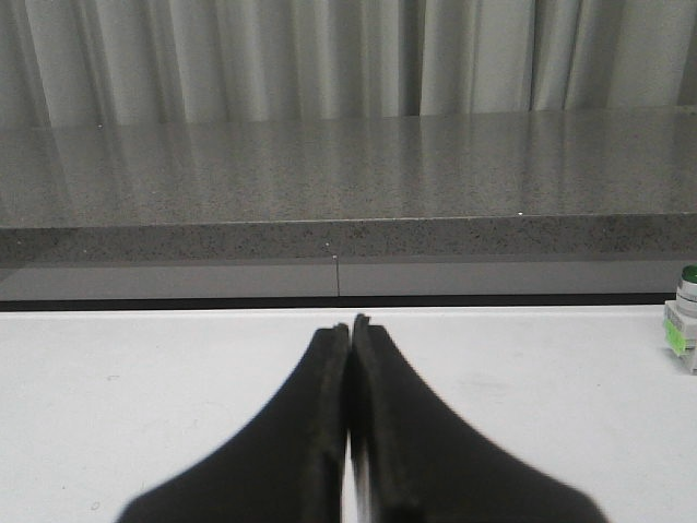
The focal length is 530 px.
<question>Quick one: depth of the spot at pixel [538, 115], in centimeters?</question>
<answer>98.7 cm</answer>
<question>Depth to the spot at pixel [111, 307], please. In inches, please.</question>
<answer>23.1 in</answer>
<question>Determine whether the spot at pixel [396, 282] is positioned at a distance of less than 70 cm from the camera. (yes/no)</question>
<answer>yes</answer>
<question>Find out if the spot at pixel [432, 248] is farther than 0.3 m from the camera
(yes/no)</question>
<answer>yes</answer>
